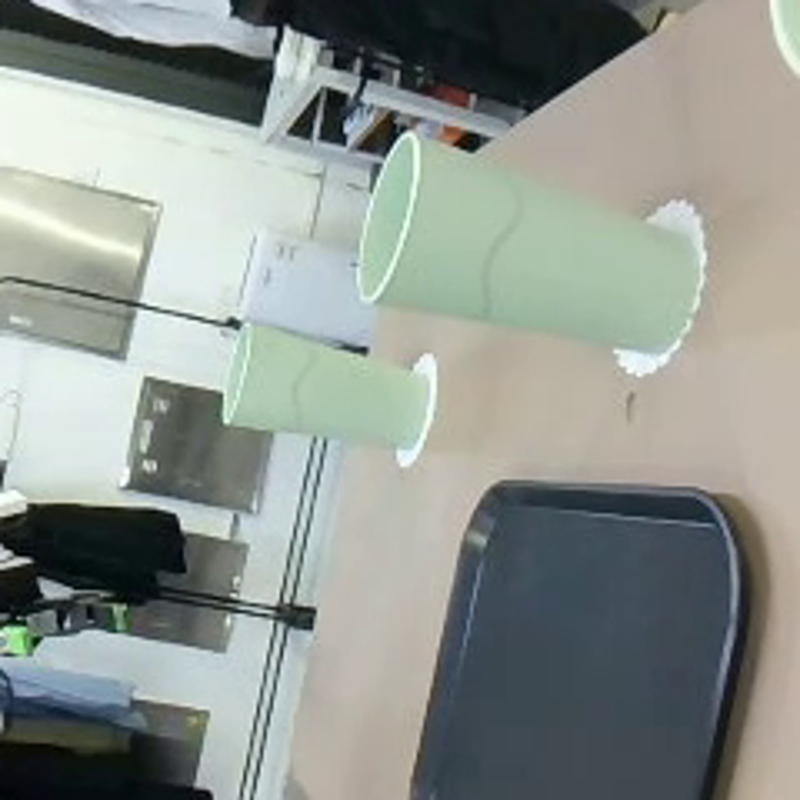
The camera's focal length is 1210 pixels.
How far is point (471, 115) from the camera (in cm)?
311.2
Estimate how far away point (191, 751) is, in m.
4.345
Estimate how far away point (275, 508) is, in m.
4.346
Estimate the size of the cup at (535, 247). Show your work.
True size ≈ 17.6 cm
Opposite edges: (367, 214), (700, 281)
Apparent size = √((700 − 367)² + (281 − 214)²) = 340 px
